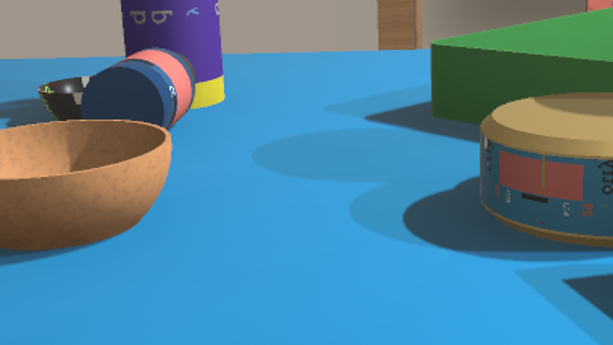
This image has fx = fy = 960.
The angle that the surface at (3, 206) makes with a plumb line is 14°.
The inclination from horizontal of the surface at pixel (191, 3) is 90°.
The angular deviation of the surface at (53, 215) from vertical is 22°.
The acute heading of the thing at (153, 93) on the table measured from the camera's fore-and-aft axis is 9°.
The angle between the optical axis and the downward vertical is 74°.
